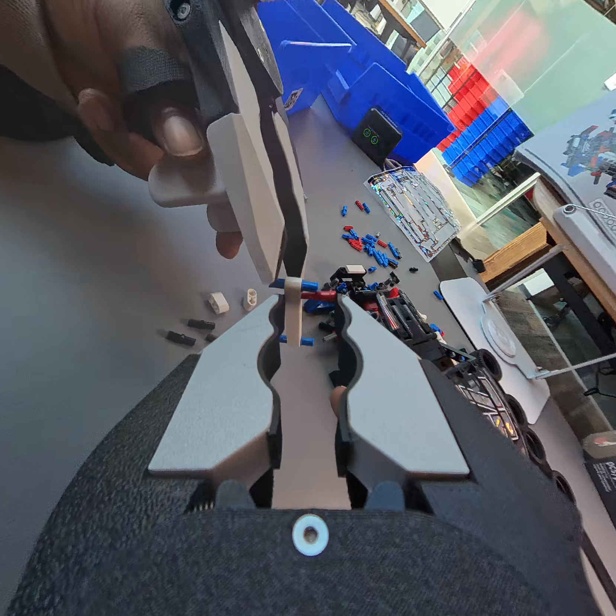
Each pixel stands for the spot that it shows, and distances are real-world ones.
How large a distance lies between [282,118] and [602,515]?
1.899 feet

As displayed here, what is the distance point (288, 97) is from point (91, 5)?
30.1 cm

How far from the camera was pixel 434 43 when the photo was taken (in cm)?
359.0

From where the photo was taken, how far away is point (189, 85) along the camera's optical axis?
0.130m

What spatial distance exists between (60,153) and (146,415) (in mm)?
227

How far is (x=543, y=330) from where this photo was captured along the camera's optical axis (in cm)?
312.4

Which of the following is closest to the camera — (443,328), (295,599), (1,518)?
(295,599)

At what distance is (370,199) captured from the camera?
471 mm

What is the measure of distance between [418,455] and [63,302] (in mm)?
186

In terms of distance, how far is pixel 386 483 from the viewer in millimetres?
58

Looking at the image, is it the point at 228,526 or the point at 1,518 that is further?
the point at 1,518

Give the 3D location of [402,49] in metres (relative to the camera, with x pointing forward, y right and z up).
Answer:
(3.247, 0.974, 2.648)

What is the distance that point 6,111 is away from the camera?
0.192 metres

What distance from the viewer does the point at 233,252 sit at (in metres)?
0.200

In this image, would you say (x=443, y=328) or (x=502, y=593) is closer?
(x=502, y=593)

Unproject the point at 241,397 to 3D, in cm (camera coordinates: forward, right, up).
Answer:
(7.9, -1.8, -2.4)

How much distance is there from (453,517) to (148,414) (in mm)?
71

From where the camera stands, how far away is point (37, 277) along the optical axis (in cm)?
16.2

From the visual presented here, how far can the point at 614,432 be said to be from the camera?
1.424 feet

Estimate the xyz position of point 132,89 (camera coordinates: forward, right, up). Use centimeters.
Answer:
(12.8, -7.1, 8.8)

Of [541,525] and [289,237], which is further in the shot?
[289,237]

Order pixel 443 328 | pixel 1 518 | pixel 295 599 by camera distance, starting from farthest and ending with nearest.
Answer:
pixel 443 328 → pixel 1 518 → pixel 295 599

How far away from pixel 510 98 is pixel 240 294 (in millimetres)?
5130
